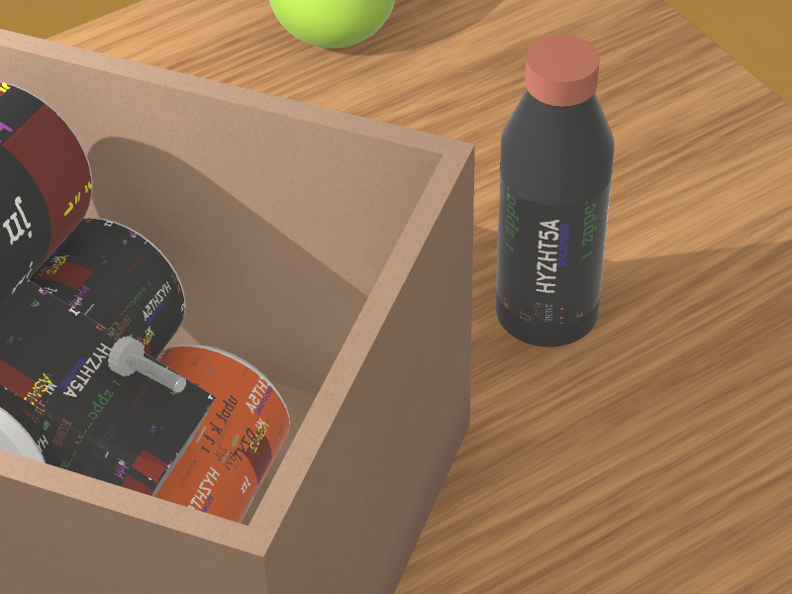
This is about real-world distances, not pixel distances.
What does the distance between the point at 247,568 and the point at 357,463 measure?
84 millimetres

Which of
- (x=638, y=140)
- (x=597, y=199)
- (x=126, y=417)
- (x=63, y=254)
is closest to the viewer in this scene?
(x=126, y=417)

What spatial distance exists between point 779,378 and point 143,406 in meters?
0.31

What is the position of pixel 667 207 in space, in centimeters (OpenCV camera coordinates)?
(13.4, -4.4, 92.3)

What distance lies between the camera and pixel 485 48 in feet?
3.31

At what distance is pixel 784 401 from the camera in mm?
839

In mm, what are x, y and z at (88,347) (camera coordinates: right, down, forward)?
(-116, 19, 707)

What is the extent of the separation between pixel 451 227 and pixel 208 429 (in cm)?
13.2

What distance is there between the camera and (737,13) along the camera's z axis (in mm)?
2159

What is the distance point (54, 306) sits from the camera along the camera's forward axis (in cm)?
71.2

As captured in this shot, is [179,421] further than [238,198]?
No

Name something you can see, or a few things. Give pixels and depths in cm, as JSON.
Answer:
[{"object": "bottle", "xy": [553, 197], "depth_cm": 79.2}]

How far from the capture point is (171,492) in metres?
0.73

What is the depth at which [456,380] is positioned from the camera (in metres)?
0.78

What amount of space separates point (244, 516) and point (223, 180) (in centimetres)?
13.8

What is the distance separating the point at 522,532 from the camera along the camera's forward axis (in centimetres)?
79.3

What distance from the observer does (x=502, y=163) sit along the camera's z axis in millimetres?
803

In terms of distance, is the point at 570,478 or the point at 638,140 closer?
the point at 570,478
